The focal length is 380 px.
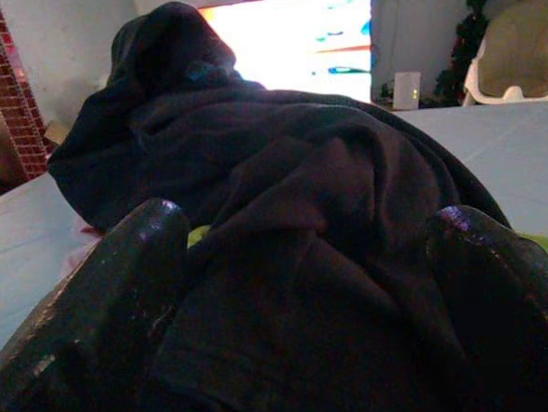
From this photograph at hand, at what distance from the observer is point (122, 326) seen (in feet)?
0.217

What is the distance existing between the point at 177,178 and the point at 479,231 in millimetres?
162

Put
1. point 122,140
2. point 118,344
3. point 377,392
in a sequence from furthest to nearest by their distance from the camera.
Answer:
point 122,140
point 377,392
point 118,344

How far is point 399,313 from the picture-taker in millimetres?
110

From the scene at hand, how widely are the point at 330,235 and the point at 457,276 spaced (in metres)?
0.044

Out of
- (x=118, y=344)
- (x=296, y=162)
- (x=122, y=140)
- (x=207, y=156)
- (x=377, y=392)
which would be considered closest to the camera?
(x=118, y=344)

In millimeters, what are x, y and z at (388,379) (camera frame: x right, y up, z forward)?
(32, -49, 106)

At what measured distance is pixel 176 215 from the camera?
0.312 feet

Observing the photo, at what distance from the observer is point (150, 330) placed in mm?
75

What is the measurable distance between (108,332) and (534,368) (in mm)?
73

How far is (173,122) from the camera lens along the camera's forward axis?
0.244 m

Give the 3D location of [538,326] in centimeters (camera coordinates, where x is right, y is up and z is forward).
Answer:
(4.5, -2.0, 6.4)

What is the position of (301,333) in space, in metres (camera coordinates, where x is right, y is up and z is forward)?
(0.008, -0.037, 0.110)

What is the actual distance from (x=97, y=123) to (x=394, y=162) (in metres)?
0.221

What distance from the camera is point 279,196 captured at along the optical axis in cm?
12.0

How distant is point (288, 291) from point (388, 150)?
67mm

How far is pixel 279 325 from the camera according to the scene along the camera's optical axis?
11.0 centimetres

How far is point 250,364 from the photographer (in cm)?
10.8

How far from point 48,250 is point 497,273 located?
1.004ft

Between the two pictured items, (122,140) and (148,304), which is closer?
(148,304)

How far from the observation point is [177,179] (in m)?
0.208

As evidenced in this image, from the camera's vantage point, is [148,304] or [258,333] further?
[258,333]

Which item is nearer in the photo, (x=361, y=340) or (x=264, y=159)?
(x=361, y=340)
